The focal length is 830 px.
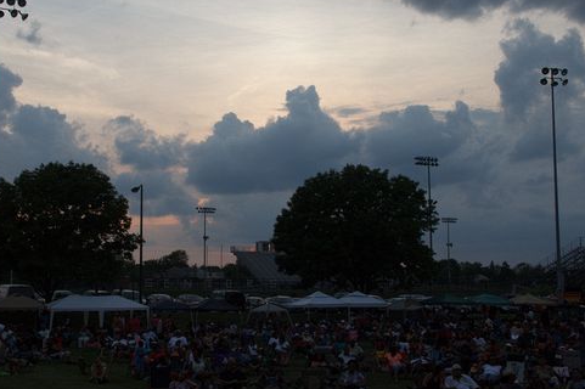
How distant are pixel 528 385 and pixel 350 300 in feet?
72.6

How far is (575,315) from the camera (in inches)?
1724

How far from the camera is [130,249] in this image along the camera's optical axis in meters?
48.1

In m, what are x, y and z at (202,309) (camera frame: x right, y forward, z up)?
(-3.83, 35.49, -4.90)

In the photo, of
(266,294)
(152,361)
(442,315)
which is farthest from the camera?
(266,294)

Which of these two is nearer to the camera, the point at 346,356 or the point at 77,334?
the point at 346,356

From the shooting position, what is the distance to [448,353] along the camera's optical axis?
2423 centimetres

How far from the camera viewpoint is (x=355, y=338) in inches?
1259

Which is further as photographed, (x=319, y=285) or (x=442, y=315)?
(x=319, y=285)

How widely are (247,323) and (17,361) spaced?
16453mm

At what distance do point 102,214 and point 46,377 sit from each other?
78.0 feet

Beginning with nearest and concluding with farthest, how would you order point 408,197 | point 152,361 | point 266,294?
point 152,361, point 408,197, point 266,294

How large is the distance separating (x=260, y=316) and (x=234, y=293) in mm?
11485

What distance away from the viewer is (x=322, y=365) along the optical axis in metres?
24.3

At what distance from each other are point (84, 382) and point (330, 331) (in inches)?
624

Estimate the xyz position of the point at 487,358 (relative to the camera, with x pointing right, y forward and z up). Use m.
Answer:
(4.74, 20.30, -3.99)

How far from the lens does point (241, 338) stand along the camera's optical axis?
3056cm

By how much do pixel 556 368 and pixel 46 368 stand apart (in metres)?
15.5

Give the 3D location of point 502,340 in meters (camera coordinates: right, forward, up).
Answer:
(8.79, 34.81, -6.13)

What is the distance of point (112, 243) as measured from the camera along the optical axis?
47265 mm

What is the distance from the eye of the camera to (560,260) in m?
50.6

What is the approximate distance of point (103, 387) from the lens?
69.8 ft

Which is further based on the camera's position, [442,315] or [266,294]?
[266,294]
